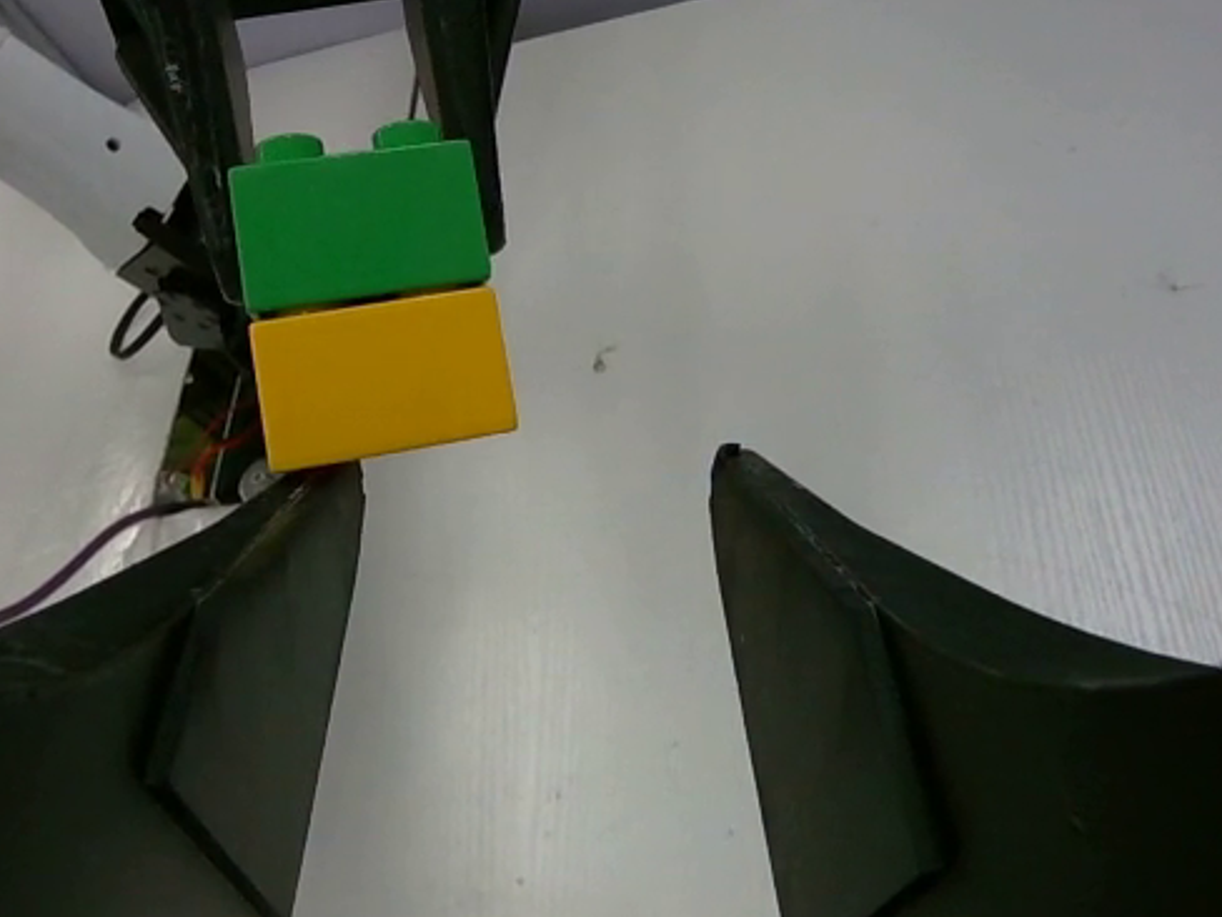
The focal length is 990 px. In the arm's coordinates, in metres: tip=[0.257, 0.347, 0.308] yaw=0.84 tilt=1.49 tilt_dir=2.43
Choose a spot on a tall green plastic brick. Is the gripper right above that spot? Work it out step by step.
Tall green plastic brick: at (376, 221)
Spot straight below the gripper: (532, 467)
Offset right in the picture ≈ -0.008 m
Offset up in the picture ≈ 0.015 m
Picture right, in the arm's axes = (cos(yaw), sin(yaw)) = (cos(0.84), sin(0.84)) = (0.667, 0.745)
Picture up, in the arm's axes = (-sin(yaw), cos(yaw)) = (-0.745, 0.667)
Move = offset right × picture right + offset up × picture up = -0.008 × (0.667, 0.745) + 0.015 × (-0.745, 0.667) = (-0.017, 0.004) m
New position = tip + move = (0.257, 0.347) + (-0.017, 0.004) = (0.240, 0.351) m
Length of the move = √((-0.017)² + 0.004²) = 0.017 m
Lined up (within 0.02 m)? 0.017 < 0.02, so yes
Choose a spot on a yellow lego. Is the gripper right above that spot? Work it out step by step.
Yellow lego: at (359, 382)
Spot straight below the gripper: (532, 467)
Offset right in the picture ≈ -0.012 m
Offset up in the picture ≈ -0.004 m
Picture right, in the arm's axes = (cos(yaw), sin(yaw)) = (cos(0.84), sin(0.84)) = (0.667, 0.745)
Picture up, in the arm's axes = (-sin(yaw), cos(yaw)) = (-0.745, 0.667)
Move = offset right × picture right + offset up × picture up = -0.012 × (0.667, 0.745) + (-0.004) × (-0.745, 0.667) = (-0.005, -0.012) m
New position = tip + move = (0.257, 0.347) + (-0.005, -0.012) = (0.252, 0.335) m
Length of the move = √((-0.005)² + (-0.012)²) = 0.013 m
Lined up (within 0.02 m)? 0.013 < 0.02, so yes
